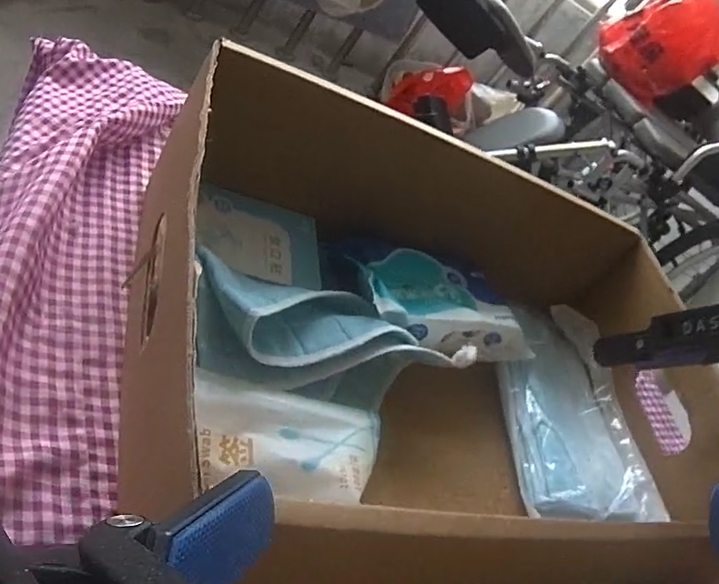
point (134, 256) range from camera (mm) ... 375
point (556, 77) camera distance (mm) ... 1544
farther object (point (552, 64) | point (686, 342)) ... point (552, 64)
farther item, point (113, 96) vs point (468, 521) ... point (113, 96)
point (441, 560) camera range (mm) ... 225
